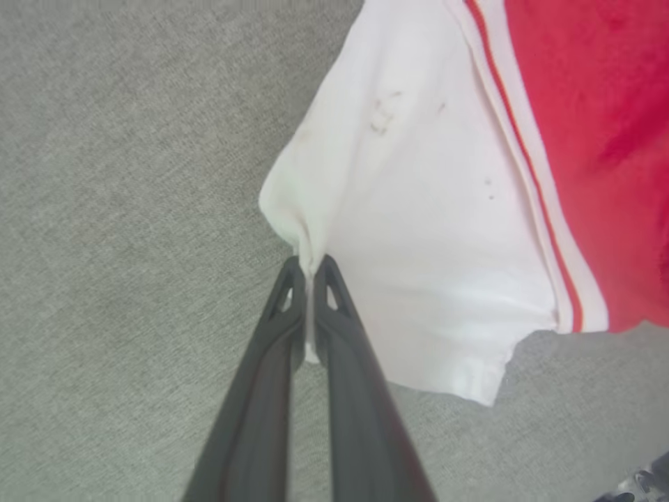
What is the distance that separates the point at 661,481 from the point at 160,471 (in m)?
0.26

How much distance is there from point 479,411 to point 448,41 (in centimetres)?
15.7

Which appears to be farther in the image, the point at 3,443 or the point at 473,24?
the point at 3,443

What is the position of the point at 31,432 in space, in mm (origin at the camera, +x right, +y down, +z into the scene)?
(-142, 86, 152)

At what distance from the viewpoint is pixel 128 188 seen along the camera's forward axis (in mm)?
135

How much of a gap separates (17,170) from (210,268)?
0.09 meters

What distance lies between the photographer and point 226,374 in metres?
0.15

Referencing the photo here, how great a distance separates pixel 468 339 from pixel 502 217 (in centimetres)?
5.2

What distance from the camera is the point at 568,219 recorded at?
0.14 m

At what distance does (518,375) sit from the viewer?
0.15m

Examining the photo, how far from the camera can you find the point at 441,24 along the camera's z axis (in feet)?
0.40

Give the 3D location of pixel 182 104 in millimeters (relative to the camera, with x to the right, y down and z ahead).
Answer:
(-60, -58, 131)

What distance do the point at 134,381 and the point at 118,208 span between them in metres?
0.08

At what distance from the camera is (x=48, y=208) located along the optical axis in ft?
0.45

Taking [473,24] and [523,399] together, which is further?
[523,399]

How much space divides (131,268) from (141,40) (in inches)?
3.64

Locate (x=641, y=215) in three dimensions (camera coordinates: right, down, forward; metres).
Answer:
(0.125, -0.014, 0.136)

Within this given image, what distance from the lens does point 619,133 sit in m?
0.14

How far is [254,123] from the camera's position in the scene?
0.433 feet

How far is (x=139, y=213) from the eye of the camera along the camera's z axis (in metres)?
0.14
